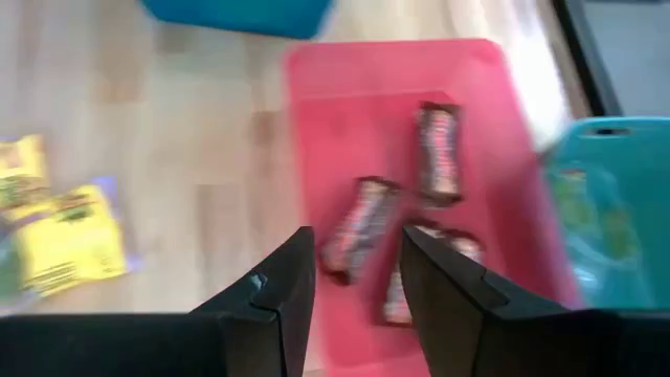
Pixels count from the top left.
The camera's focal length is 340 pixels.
In the photo, the teal bin near (289, 19) is found to the left of the gripper.
The fingertips lie closer to one of the dark brown candy bar near (350, 245) and the pink plastic bin near (359, 83): the dark brown candy bar.
In the wrist view, the vertical jog that puts the tool tip in line with the teal bin near (289, 19) is 9.0 centimetres up.
The axial distance from the jaws to the teal bin near (289, 19) is 24.3 centimetres.
